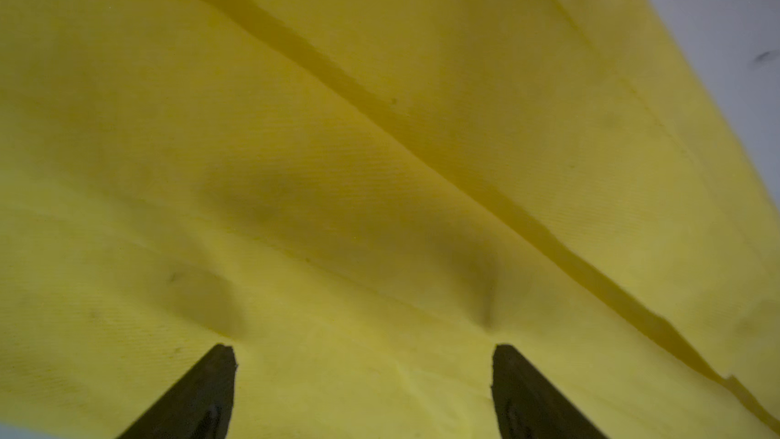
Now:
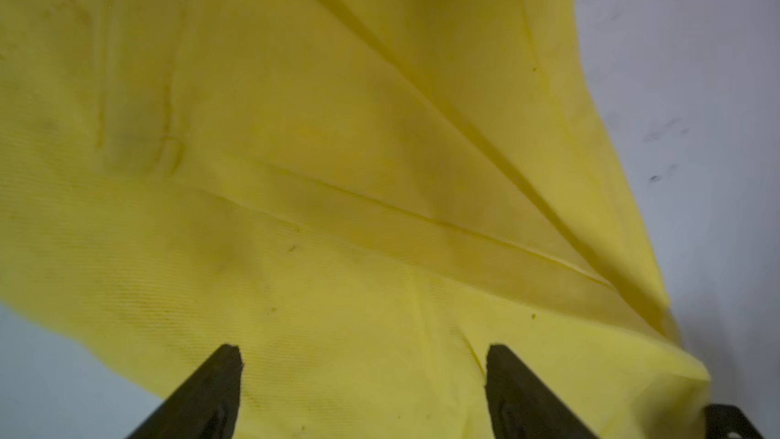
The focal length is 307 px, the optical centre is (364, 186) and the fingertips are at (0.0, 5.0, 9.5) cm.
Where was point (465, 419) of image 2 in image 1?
[470, 435]
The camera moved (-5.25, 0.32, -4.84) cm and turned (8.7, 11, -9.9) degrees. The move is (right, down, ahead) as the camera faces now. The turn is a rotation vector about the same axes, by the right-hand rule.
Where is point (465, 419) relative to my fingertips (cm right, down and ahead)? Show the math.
Same point in image 1: (470, 435)
Lens distortion: small
Corrected for the turn = (470, 435) rotated by (-8.7, -11, 9.9) degrees = (366, 524)
Shift in y = 524 - 419 = 105 px
Pixels from centre = 524 - 186 = 338 px
Depth = (focal length * move down - pixels from centre * move ahead) / shift = (307 * 0.32 - 338 * (-4.84)) / 105 = (98.24 - (-1635.92)) / 105 = 1734.16 / 105 = 16.5 cm
Right of the camera: about 5.4 cm
Down from the camera: about 11.7 cm
From the fingertips = (right, down, depth) - fingertips = (5.4, 11.7, 16.5) - (0.0, 5.0, 9.5) = (5.4, 6.7, 7.0) cm
Between the fingers? no
